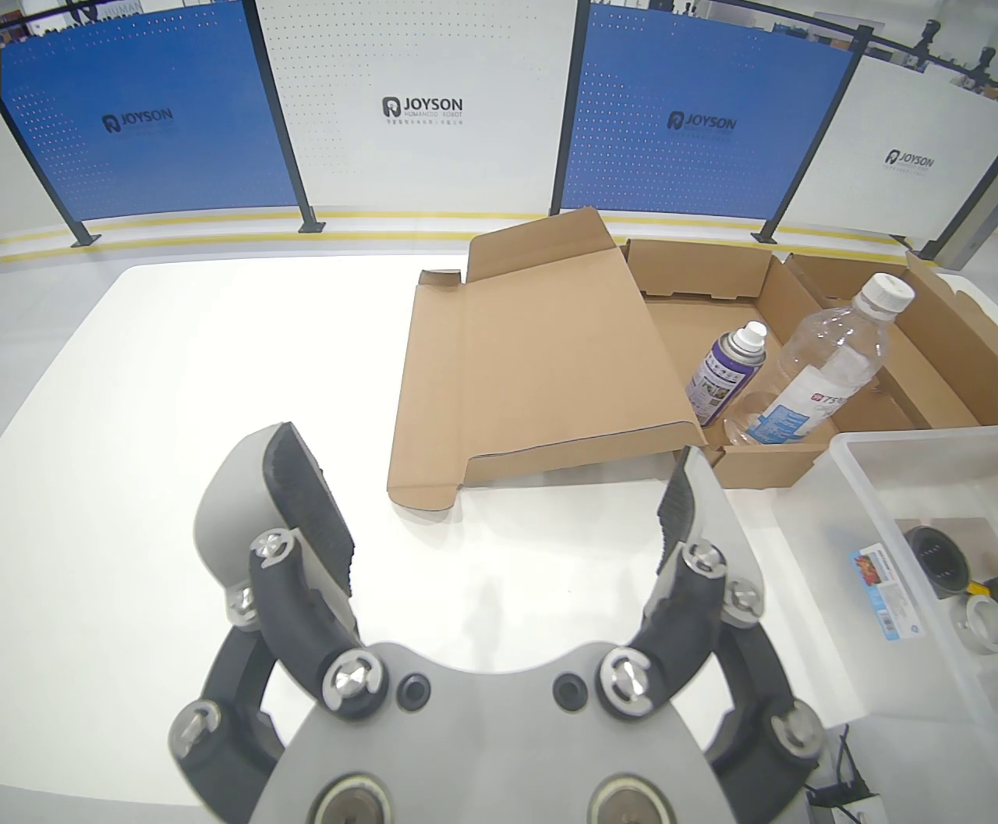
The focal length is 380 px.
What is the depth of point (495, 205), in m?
2.172
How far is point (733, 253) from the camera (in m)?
0.475
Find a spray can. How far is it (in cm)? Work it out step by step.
Position in the image: (730, 374)
Endpoints: (707, 352), (746, 386)
Apparent size = sqrt((746 - 707)^2 + (386 - 352)^2) = 52 px
Physical size: about 4.6 cm
Distance = focal length * physical size / apparent size = 380 * 4.6 / 52 = 33.6 cm
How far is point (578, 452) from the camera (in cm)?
28.4
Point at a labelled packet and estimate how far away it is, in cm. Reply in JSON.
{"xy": [884, 581], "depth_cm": 22.6}
